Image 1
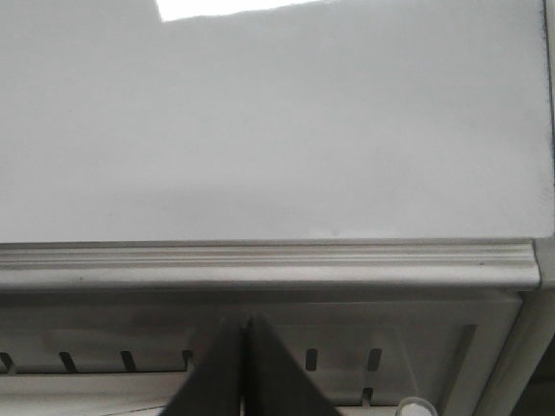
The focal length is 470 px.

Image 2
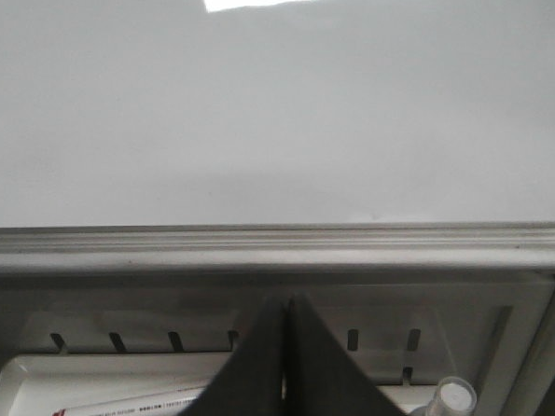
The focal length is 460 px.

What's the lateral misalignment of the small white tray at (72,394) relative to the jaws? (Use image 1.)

left 11.9 centimeters

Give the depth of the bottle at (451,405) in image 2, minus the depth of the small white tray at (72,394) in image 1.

-9.2 centimeters

